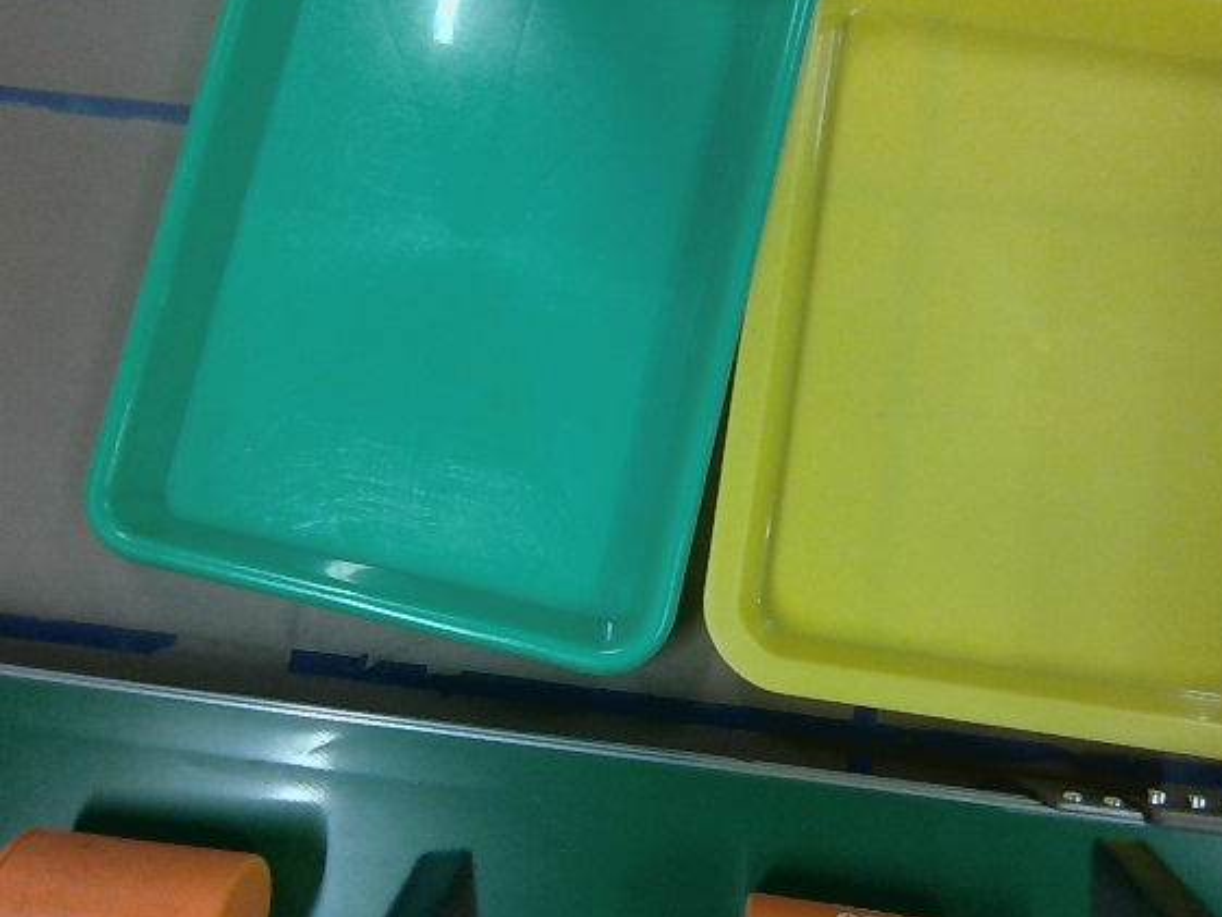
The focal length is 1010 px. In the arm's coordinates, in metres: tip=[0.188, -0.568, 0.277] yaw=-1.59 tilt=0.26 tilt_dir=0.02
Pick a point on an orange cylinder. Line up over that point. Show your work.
Orange cylinder: pixel (94, 907)
Going straight down, the gripper lands at: (741, 736)
Error right in the picture ≈ -0.219 m
Error up in the picture ≈ -0.045 m
Picture right, in the arm's axes = (cos(yaw), sin(yaw)) = (cos(-1.59), sin(-1.59)) = (-0.019, -1.000)
Picture up, in the arm's axes = (-sin(yaw), cos(yaw)) = (1.000, -0.019)
Move = error right × picture right + error up × picture up = -0.219 × (-0.019, -1.000) + (-0.045) × (1.000, -0.019) = (-0.041, 0.220) m
Target = tip + move = (0.188, -0.568) + (-0.041, 0.220) = (0.147, -0.348) m
Distance to move = √((-0.041)² + 0.220²) = 0.224 m
Lined up already (within 0.02 m)? 0.224 ≥ 0.02, so no
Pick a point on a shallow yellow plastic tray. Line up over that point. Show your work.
Shallow yellow plastic tray: pixel (1053, 436)
Going straight down, the gripper lands at: (741, 736)
Error right in the picture ≈ 0.138 m
Error up in the picture ≈ 0.124 m
Picture right, in the arm's axes = (cos(yaw), sin(yaw)) = (cos(-1.59), sin(-1.59)) = (-0.019, -1.000)
Picture up, in the arm's axes = (-sin(yaw), cos(yaw)) = (1.000, -0.019)
Move = error right × picture right + error up × picture up = 0.138 × (-0.019, -1.000) + 0.124 × (1.000, -0.019) = (0.121, -0.140) m
Target = tip + move = (0.188, -0.568) + (0.121, -0.140) = (0.309, -0.708) m
Distance to move = √(0.121² + (-0.140)²) = 0.185 m
Lined up already (within 0.02 m)? 0.185 ≥ 0.02, so no
